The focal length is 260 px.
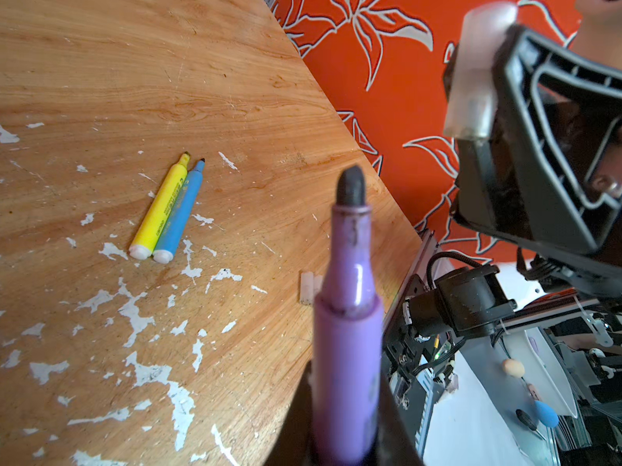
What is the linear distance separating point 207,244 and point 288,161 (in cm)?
19.7

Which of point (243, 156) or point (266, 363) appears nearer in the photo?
point (266, 363)

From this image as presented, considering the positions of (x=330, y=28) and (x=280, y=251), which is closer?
(x=280, y=251)

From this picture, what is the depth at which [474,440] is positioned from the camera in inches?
15.91

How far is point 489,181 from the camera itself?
10.3 centimetres

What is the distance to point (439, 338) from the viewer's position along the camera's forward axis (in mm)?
454

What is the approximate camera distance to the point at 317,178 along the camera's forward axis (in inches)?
17.70

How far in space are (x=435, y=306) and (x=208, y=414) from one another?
1.042 ft

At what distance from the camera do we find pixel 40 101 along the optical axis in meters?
0.241

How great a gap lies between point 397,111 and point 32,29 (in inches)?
23.81

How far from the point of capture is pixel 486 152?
9.7cm

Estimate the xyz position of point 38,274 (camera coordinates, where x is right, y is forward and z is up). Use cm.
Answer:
(-17.9, 19.5, -2.5)

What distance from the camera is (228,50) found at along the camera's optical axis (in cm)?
44.7

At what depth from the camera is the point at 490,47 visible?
0.073 metres

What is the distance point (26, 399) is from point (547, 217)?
10.99 inches

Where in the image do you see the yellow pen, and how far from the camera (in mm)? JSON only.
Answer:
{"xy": [162, 210], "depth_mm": 250}

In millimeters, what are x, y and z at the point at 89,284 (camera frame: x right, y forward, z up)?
(-158, 208, -34)

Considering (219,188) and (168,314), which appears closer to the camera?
(168,314)

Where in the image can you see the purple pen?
(347,322)
